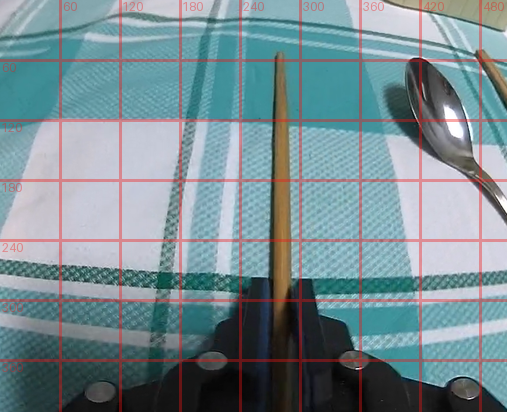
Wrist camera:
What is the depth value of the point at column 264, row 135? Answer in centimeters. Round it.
17
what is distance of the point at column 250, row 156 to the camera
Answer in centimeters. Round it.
16
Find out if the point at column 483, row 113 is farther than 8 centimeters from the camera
yep
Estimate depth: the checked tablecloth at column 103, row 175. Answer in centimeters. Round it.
15
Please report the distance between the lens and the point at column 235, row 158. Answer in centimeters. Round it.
16
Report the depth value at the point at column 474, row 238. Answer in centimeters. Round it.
15
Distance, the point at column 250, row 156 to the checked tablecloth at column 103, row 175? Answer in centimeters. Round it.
7
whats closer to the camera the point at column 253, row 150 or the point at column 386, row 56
point at column 253, row 150
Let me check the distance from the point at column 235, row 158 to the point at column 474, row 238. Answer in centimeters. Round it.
12
